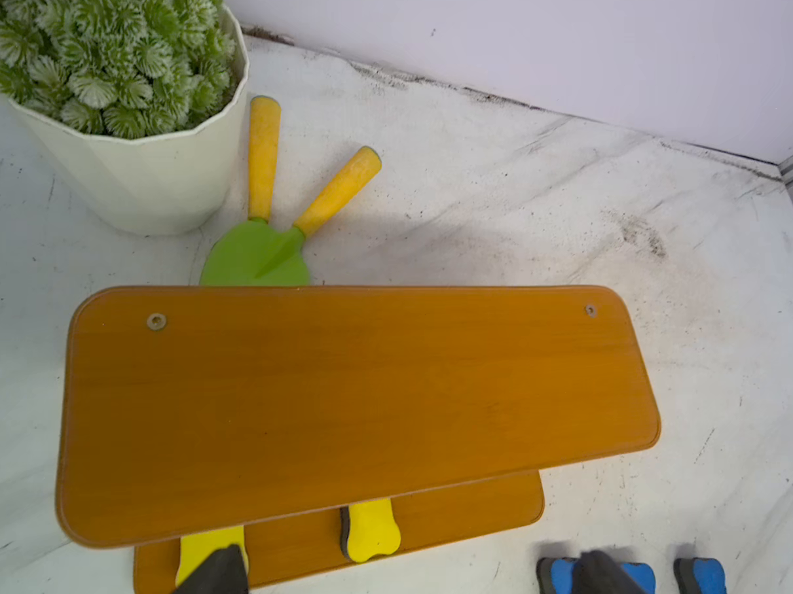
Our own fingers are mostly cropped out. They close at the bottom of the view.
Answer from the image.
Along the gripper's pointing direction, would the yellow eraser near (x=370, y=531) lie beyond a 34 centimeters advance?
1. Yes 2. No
2

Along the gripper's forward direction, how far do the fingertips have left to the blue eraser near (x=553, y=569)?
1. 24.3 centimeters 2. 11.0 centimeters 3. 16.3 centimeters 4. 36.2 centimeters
3

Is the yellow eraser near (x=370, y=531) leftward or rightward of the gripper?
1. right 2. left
2

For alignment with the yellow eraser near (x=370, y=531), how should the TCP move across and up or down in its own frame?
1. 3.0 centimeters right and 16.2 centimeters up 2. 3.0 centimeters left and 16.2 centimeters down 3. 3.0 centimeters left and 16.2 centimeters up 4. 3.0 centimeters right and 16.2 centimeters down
2

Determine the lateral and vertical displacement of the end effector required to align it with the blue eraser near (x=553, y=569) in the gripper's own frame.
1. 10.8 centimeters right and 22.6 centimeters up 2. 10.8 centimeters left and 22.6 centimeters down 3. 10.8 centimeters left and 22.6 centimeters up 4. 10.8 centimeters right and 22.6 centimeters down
4

